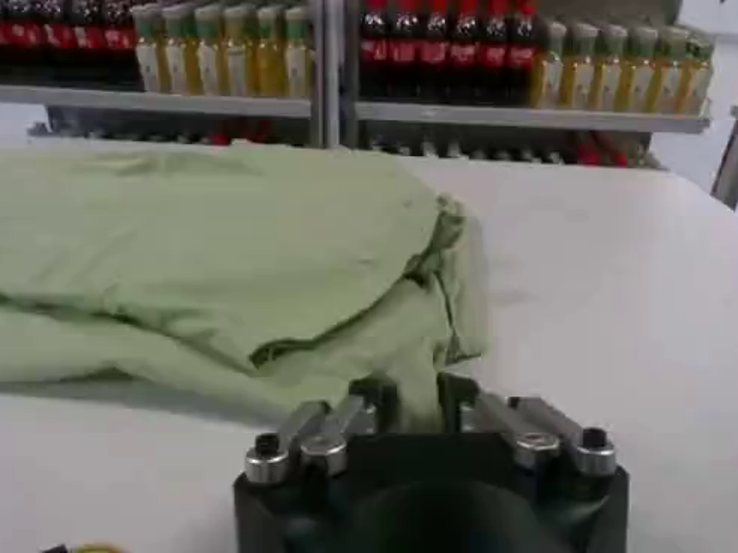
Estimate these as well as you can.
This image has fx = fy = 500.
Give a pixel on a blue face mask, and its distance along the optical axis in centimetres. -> Not in view
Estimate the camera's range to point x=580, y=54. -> 116.8 cm
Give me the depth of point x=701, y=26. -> 151.6 cm
